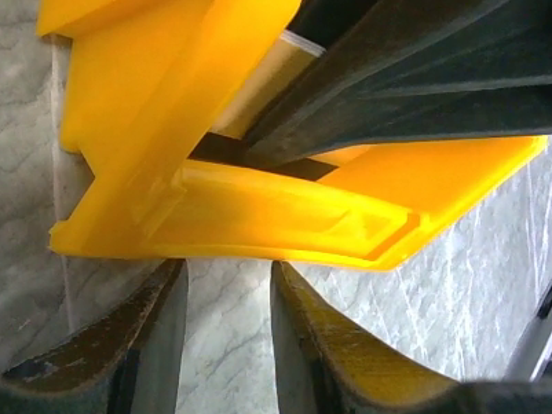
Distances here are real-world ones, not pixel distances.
1. The spot at pixel (106, 61) from the spot at pixel (241, 95), distance?
about 3.2 centimeters
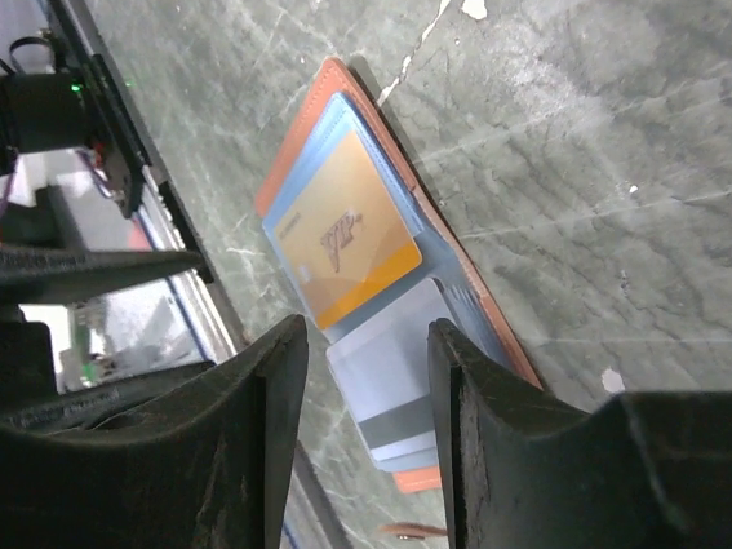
2. The spot at pixel (400, 63) from the spot at pixel (504, 246), distance?
about 6.9 centimeters
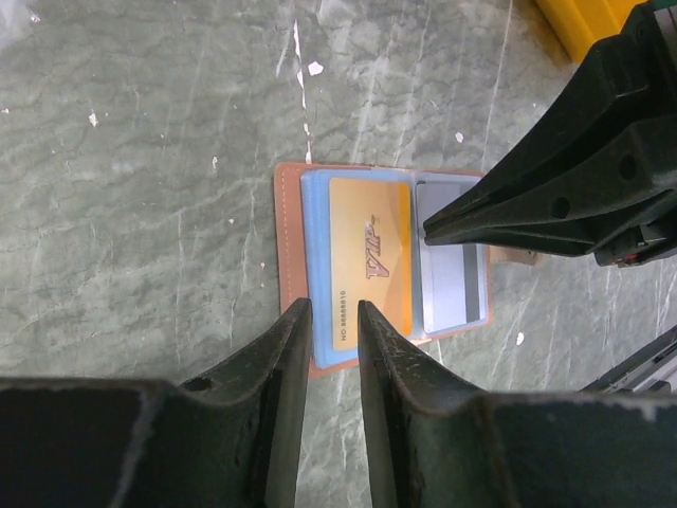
3. The spot at pixel (496, 141) from the spot at pixel (81, 333), distance?
about 27.5 centimeters
